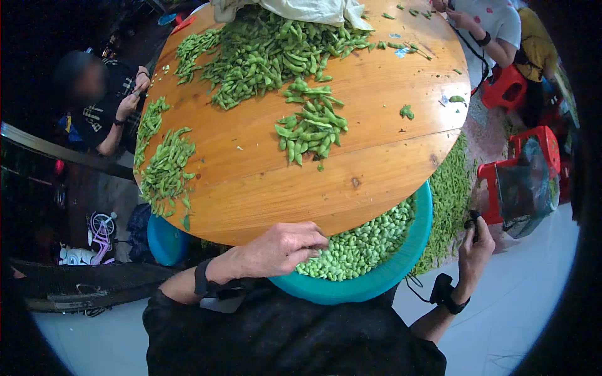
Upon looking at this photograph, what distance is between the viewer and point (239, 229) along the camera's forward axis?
0.350m

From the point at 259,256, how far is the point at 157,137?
49.2 cm

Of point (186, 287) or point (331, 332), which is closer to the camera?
point (331, 332)

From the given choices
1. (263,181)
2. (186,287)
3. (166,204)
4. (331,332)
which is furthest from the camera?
(166,204)

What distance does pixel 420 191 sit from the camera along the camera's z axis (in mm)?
345

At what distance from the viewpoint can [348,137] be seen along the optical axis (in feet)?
1.074

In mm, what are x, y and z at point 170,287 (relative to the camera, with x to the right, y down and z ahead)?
(-206, 188, 240)

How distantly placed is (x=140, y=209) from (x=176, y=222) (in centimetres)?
126.3

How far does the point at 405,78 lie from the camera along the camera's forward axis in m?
0.314

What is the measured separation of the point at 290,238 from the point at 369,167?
0.181 meters

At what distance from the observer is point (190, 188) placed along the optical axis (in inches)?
15.72

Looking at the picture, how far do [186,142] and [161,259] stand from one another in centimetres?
115.1

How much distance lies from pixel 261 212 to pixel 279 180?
0.222 ft

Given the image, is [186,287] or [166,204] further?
[166,204]

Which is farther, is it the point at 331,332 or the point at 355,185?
the point at 355,185

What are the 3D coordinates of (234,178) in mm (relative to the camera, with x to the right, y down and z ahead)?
(-114, 1, 374)

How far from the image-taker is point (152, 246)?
105.7 centimetres

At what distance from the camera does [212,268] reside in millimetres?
243

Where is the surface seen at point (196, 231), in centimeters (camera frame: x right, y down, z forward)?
(-20.5, 11.7, 37.4)

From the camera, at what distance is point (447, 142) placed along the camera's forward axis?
27.4cm

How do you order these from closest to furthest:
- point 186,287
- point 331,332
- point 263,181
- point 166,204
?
point 331,332 → point 186,287 → point 263,181 → point 166,204

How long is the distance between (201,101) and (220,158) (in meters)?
0.196

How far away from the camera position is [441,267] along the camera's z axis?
80.7 cm
